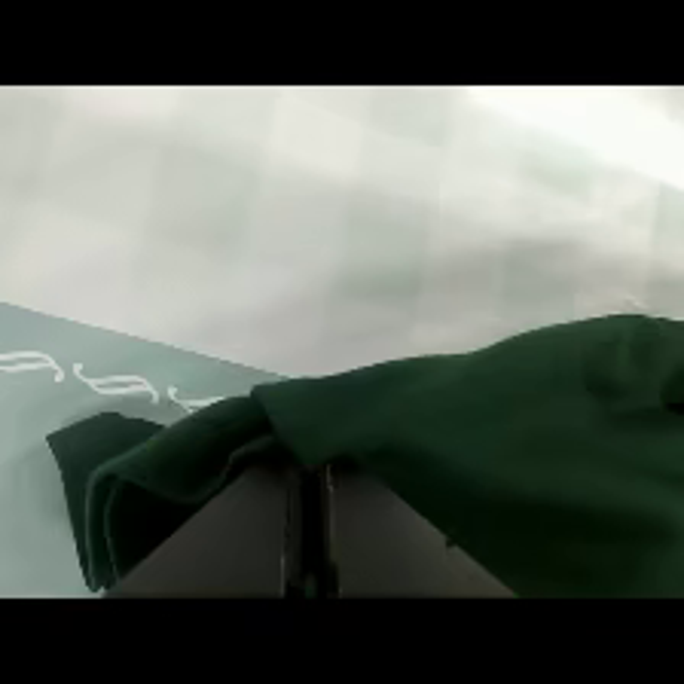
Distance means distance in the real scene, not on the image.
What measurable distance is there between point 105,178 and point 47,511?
0.403 ft

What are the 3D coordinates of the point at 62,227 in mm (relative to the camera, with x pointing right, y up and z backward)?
(-93, 46, -267)

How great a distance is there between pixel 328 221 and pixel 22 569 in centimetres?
17.3

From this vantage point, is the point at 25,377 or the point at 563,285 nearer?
the point at 25,377

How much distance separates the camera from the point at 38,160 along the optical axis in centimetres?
26.8

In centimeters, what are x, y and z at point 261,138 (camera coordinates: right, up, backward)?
(-2.3, 8.7, -29.8)

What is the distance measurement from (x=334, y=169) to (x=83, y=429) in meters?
0.14

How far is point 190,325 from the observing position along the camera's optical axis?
27.7 centimetres

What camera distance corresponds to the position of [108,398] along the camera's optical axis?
0.26 metres

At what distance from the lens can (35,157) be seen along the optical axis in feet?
0.88

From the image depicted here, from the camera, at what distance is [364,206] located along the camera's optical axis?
30.9 centimetres

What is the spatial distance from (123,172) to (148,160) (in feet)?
0.04

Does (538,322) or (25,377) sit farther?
(538,322)

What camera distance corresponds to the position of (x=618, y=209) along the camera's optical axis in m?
0.35

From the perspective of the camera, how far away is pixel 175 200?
0.28 meters

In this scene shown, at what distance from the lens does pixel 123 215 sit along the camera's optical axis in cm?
27.5

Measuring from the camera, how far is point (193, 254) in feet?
0.93

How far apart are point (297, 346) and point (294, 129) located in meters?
0.09

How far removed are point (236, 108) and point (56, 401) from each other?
136 millimetres

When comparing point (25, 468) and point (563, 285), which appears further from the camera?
point (563, 285)

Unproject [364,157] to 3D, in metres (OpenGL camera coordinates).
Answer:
(0.020, 0.084, -0.313)
